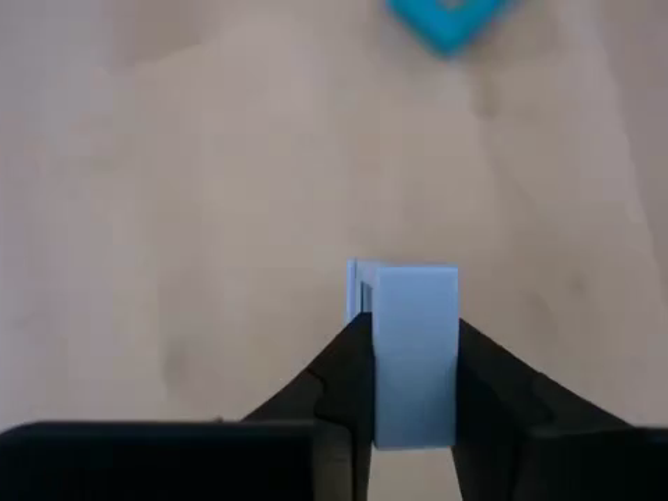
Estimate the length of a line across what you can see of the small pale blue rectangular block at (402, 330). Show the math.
Physical size ≈ 3.3 cm
Opposite edges: (402, 265), (402, 448)
Apparent size = 448 − 265 = 183 px
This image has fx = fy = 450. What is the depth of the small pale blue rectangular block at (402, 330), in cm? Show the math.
Distance from the camera = focal length × physical size ÷ apparent size = 450 × 3.3 ÷ 183 = 8.1 cm
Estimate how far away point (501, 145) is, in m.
0.16
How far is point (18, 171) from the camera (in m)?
0.19
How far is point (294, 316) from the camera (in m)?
0.17
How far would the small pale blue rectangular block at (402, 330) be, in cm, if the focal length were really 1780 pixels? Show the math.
Distance from the camera = focal length × physical size ÷ apparent size = 1780 × 3.3 ÷ 183 = 32.1 cm
